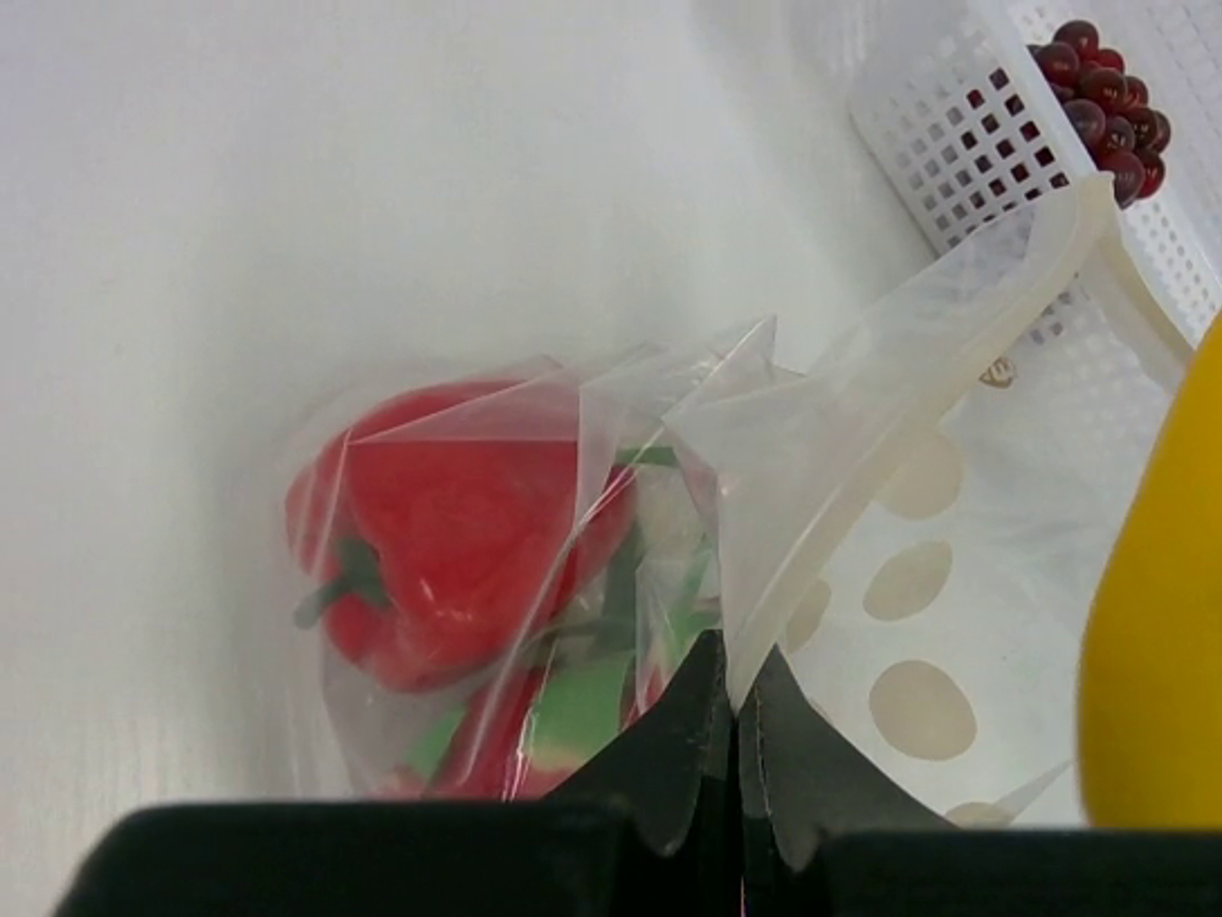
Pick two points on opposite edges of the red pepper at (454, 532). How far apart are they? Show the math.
Actual size ~ 8.1 cm
Endpoints: (371, 414), (525, 633)
Size in pixels = sqrt((525 - 371)**2 + (633 - 414)**2) = 268 px
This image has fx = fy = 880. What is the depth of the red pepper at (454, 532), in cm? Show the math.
Depth = focal length * actual size / size in pixels = 880 * 8.1 / 268 = 26.6 cm
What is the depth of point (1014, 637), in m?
0.389
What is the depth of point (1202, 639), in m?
0.101
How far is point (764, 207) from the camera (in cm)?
36.1
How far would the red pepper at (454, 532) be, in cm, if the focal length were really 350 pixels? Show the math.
Depth = focal length * actual size / size in pixels = 350 * 8.1 / 268 = 10.6 cm
